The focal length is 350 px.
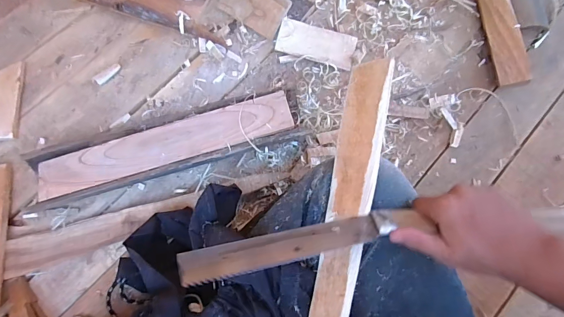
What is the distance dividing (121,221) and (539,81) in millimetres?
731

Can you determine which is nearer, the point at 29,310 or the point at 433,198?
the point at 433,198

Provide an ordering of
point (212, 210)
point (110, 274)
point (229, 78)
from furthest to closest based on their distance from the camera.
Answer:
point (229, 78), point (110, 274), point (212, 210)

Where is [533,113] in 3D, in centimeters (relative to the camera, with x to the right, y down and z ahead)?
(42.9, -7.7, 60.5)

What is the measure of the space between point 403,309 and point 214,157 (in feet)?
1.034

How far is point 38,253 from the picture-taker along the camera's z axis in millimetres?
519

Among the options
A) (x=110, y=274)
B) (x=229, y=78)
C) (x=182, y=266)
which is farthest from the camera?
(x=229, y=78)

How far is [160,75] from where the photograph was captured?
611 millimetres

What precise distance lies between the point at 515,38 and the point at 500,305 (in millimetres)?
433

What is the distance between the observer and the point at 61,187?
51.2 cm

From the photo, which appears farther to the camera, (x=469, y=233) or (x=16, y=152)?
(x=16, y=152)

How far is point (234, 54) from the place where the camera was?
2.031 feet

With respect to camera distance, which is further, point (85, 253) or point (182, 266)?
point (85, 253)

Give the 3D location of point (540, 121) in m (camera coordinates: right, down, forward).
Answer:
(0.443, -0.064, 0.609)

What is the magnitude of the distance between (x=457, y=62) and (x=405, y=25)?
115 mm

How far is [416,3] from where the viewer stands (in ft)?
2.164

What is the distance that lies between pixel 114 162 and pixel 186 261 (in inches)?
11.65

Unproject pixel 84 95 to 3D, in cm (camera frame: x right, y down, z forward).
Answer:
(-34.1, -10.9, 59.7)

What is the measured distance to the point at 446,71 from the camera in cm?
62.9

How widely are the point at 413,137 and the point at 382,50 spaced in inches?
6.73

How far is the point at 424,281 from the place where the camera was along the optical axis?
0.371 meters

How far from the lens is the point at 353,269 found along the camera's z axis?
35.3 cm

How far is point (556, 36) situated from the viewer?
64.0 centimetres
